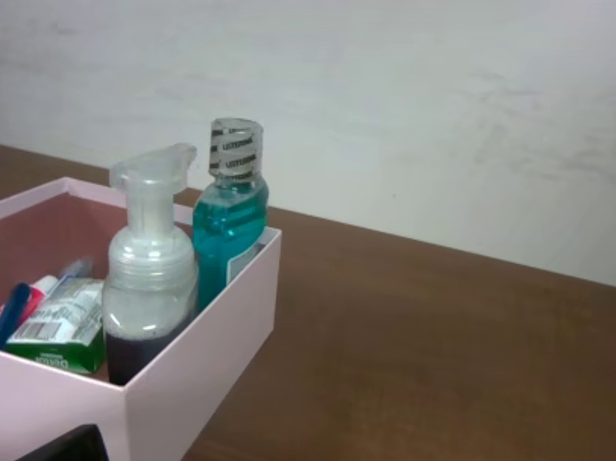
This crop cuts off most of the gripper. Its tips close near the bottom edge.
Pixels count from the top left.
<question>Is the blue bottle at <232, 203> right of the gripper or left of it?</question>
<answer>Left.</answer>
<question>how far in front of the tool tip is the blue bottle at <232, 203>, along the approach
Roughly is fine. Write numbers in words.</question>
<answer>Twenty-two centimetres.</answer>
